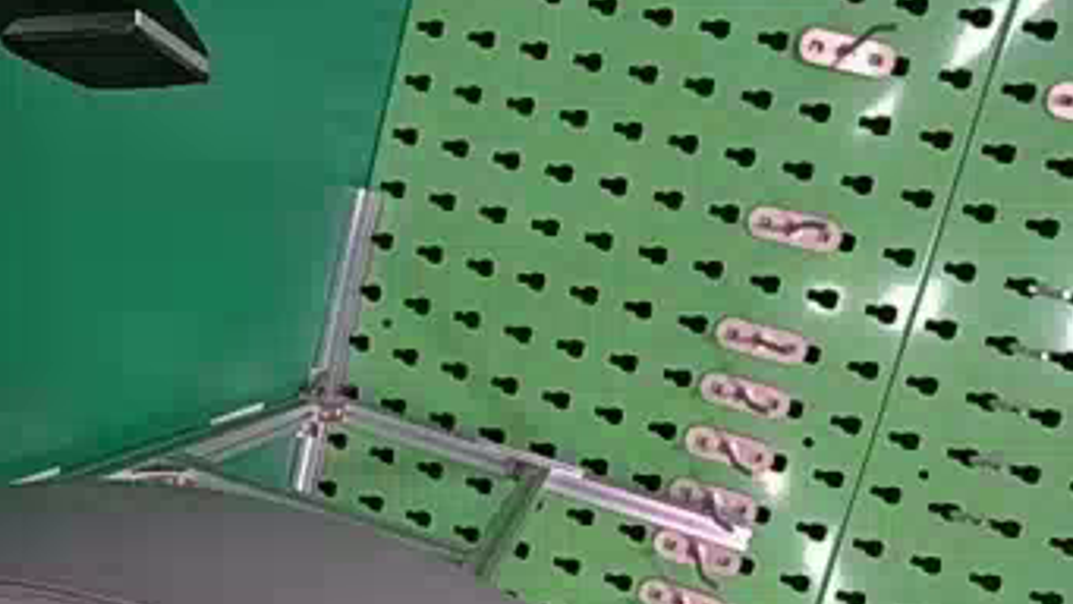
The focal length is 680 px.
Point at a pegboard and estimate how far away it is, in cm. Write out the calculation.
Pixel: (615, 111)
Opposite edges: (357, 336), (1068, 336)
Size in the image = 1068 - 357 = 711 px
Real size ≈ 61.4 cm
Distance from the camera = focal length · real size / size in the image = 680 · 61.4 / 711 = 58.7 cm
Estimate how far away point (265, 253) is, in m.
0.51
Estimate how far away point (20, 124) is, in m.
0.29
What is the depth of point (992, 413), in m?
0.56
